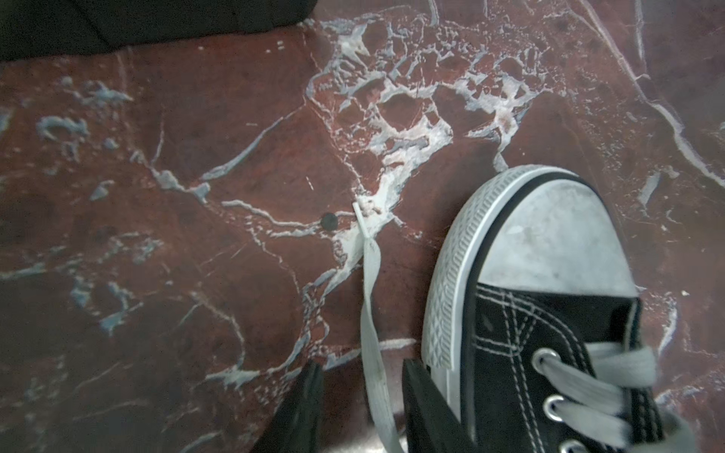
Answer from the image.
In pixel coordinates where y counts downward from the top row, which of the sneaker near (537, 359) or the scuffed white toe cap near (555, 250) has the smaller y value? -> the scuffed white toe cap
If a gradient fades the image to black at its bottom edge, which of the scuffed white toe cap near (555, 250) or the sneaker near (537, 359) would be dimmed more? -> the sneaker
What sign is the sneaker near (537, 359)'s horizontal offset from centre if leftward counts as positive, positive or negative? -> negative
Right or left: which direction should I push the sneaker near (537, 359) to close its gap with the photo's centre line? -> left
